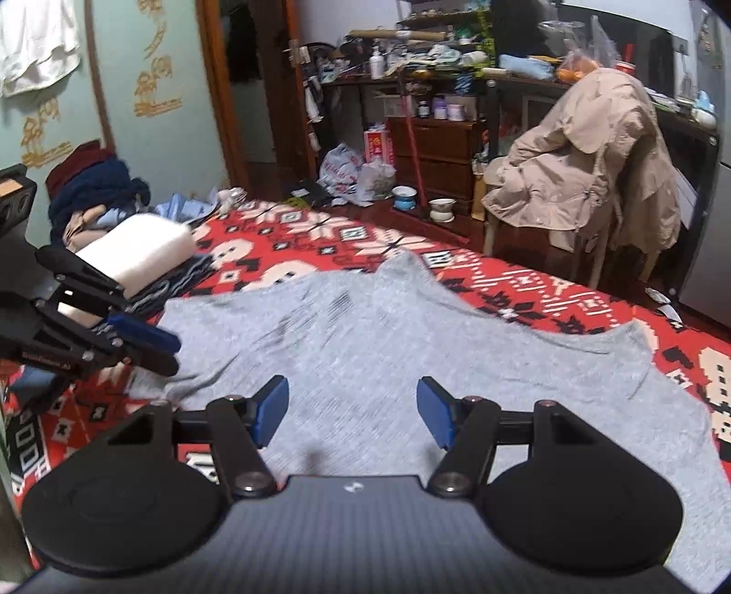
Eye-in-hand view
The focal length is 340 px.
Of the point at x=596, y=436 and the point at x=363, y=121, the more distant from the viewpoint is the point at x=363, y=121.
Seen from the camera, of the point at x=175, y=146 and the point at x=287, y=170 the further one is the point at x=287, y=170.
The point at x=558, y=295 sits 0.31 m from the camera.
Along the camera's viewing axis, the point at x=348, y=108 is 2.22 m out.
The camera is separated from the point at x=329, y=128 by 2.14 m.
